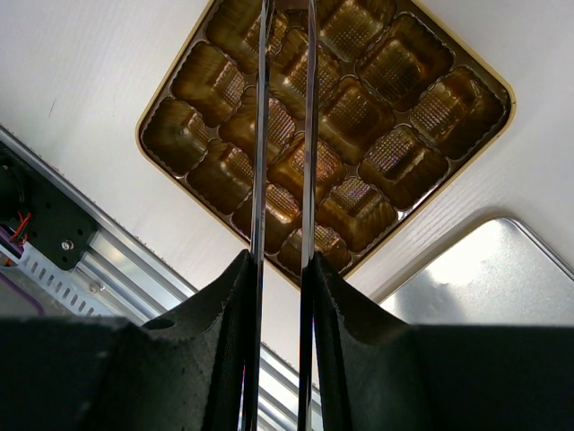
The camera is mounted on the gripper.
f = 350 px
| the silver lid at [484, 278] observed depth | 0.27m |
| direct distance the surface at [293, 32]–the silver lid at [484, 278] | 0.23m |
| camera depth of the surface at [293, 32] | 0.23m |
| camera range to the surface at [34, 123] | 0.33m |
| camera range to the surface at [338, 90] | 0.24m |
